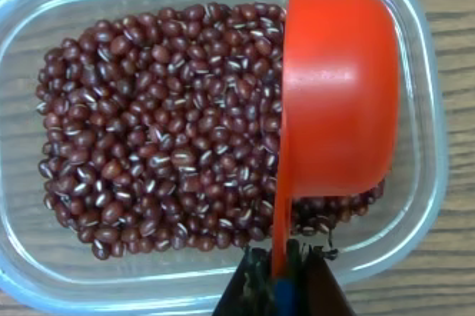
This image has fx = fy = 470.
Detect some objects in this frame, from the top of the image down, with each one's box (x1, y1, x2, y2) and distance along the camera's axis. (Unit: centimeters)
1. dark red bean: [160, 20, 183, 39]; 17.4 cm
2. dark red bean: [110, 36, 132, 56]; 17.0 cm
3. dark red bean: [152, 44, 172, 64]; 17.3 cm
4. dark red bean: [170, 147, 196, 169]; 17.2 cm
5. dark red bean: [102, 200, 124, 224]; 16.9 cm
6. dark red bean: [79, 210, 100, 227]; 17.0 cm
7. dark red bean: [137, 219, 159, 236]; 17.2 cm
8. dark red bean: [94, 227, 120, 245]; 16.9 cm

